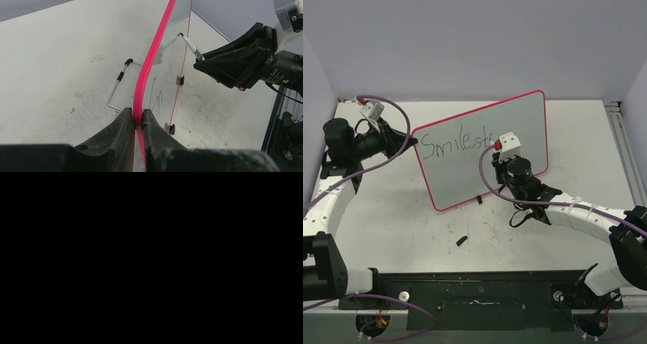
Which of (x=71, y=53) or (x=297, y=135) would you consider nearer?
(x=71, y=53)

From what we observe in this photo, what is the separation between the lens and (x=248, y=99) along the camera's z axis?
63.0 centimetres

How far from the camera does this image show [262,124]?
1.945 ft

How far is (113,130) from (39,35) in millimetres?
462

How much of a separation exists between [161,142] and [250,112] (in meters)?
0.609

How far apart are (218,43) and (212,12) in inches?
7.65

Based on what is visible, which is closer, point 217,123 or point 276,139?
point 217,123

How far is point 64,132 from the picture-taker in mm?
355

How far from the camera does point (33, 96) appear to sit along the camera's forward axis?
36.9cm

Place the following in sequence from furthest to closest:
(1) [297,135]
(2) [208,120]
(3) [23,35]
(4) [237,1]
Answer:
(4) [237,1]
(1) [297,135]
(2) [208,120]
(3) [23,35]

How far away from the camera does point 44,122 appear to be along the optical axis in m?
0.350

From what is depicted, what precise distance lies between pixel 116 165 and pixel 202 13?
0.931 metres

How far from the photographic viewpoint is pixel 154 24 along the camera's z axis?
25.60 inches

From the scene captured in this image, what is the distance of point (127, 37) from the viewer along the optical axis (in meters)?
0.564

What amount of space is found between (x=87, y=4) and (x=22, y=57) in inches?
10.65

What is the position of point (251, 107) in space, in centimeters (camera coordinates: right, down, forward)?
(32.2, 7.0, 61.5)

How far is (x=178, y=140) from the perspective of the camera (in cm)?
44.5

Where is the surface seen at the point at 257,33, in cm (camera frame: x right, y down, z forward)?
(16.7, -8.2, 30.1)

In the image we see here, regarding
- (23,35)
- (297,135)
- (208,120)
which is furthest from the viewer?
(297,135)

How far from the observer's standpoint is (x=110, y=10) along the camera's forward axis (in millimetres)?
605

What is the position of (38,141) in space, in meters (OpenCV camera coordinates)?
(-0.206, 0.102, 0.330)

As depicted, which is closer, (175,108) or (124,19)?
(175,108)

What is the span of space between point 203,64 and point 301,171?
1.563ft
